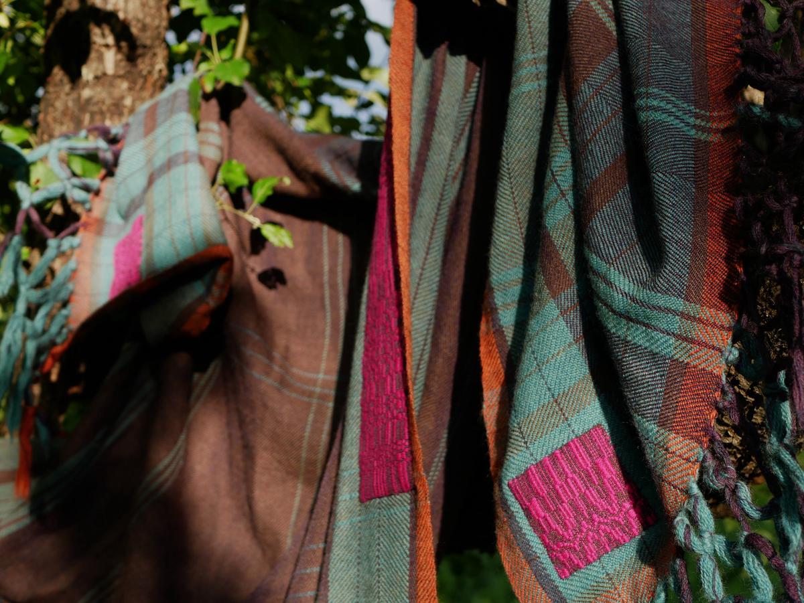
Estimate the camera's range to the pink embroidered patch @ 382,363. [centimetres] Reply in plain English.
The pink embroidered patch @ 382,363 is at a depth of 69.2 cm.
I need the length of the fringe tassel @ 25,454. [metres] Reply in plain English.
The estimate for the length of the fringe tassel @ 25,454 is 0.064 m.
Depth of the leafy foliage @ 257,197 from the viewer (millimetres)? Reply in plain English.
Seen from the camera, the leafy foliage @ 257,197 lies at a depth of 812 mm.
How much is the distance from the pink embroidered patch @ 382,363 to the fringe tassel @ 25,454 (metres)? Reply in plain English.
Going straight from the pink embroidered patch @ 382,363 to the fringe tassel @ 25,454 covers 0.273 m.
